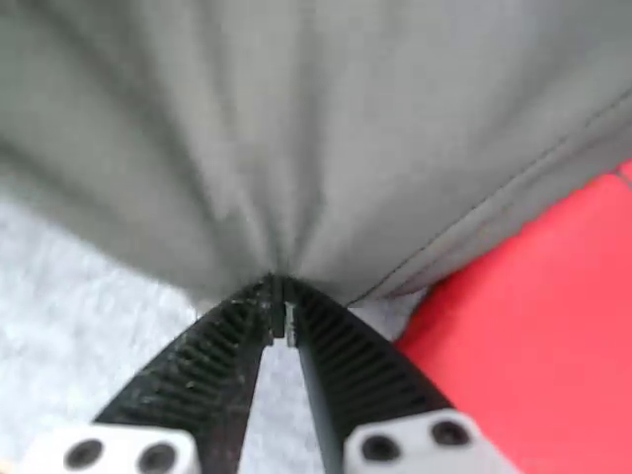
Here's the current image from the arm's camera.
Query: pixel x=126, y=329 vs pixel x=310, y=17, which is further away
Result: pixel x=126, y=329
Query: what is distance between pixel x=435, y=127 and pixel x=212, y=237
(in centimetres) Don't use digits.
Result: seven centimetres
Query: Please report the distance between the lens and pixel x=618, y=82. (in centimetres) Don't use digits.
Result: eleven centimetres
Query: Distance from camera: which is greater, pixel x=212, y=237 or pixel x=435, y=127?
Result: pixel x=212, y=237
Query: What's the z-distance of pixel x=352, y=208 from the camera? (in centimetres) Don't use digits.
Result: thirteen centimetres
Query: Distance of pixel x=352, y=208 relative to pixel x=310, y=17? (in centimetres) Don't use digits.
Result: five centimetres
